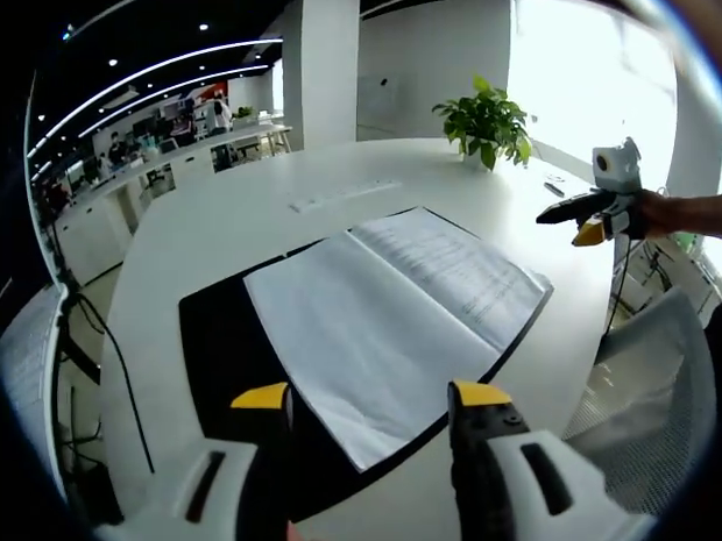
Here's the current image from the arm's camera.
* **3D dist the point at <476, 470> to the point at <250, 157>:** 4482 millimetres
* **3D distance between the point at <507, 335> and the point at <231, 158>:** 4543 millimetres
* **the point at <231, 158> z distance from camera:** 3511 millimetres
